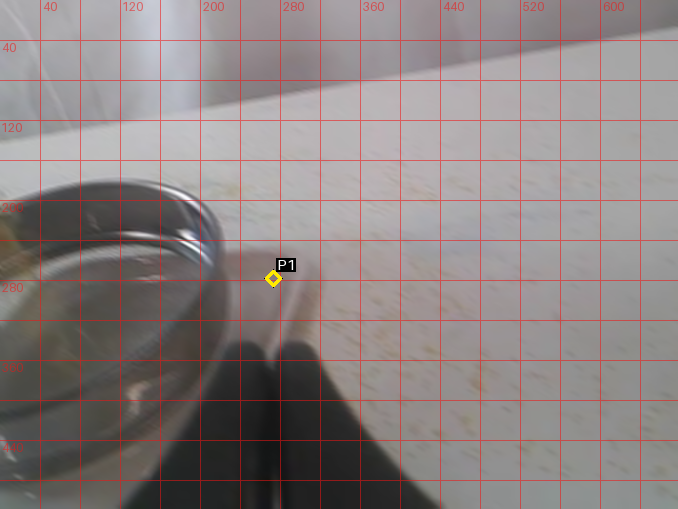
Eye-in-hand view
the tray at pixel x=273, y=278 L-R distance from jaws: 1.5 cm to the right.
